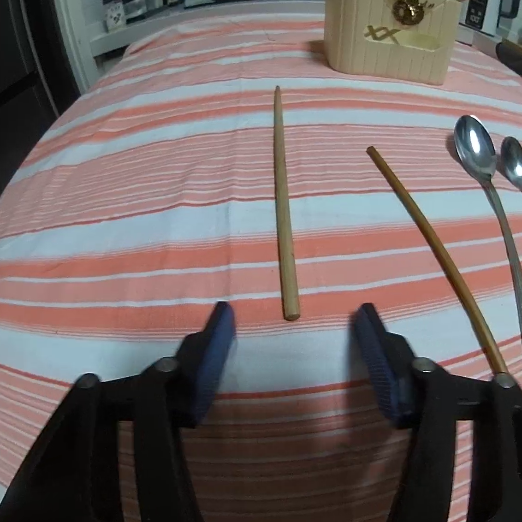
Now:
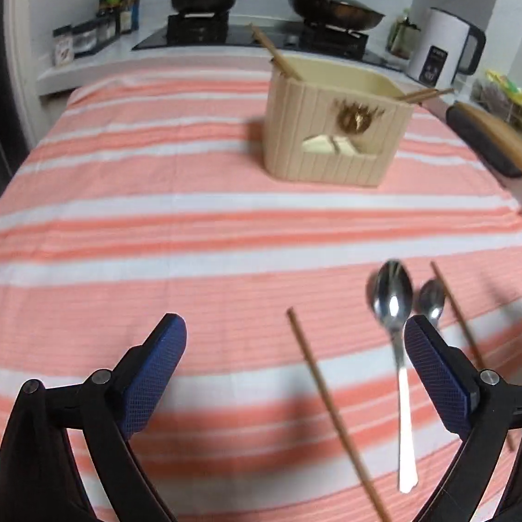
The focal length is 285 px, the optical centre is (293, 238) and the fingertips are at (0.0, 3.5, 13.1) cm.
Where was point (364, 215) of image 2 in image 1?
[432, 99]
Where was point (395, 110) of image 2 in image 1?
[444, 4]
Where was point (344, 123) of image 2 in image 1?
[399, 14]
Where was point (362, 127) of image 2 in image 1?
[417, 18]
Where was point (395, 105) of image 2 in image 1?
[443, 0]
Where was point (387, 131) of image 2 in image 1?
[440, 25]
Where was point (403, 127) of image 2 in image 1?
[455, 22]
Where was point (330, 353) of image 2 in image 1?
[421, 189]
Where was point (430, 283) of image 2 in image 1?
[509, 139]
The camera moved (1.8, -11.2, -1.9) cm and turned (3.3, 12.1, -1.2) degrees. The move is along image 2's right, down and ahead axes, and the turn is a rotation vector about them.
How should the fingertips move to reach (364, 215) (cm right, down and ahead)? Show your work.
In image 1: (432, 99)
Lens distortion: too large to triangulate
Estimated depth ≈ 32.3 cm
Right of the camera ≈ 8.2 cm
Down from the camera ≈ -2.6 cm
Offset = (right, down, depth) − fingertips = (8.2, -2.6, 32.3) − (0.0, 3.5, 13.1) = (8.2, -6.1, 19.2) cm
Between the fingers? no
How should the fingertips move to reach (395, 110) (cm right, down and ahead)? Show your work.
In image 1: (444, 4)
Lens distortion: too large to triangulate
Estimated depth ≈ 27.5 cm
Right of the camera ≈ 11.2 cm
Down from the camera ≈ -13.9 cm
Offset = (right, down, depth) − fingertips = (11.2, -13.9, 27.5) − (0.0, 3.5, 13.1) = (11.2, -17.4, 14.4) cm
Between the fingers? no
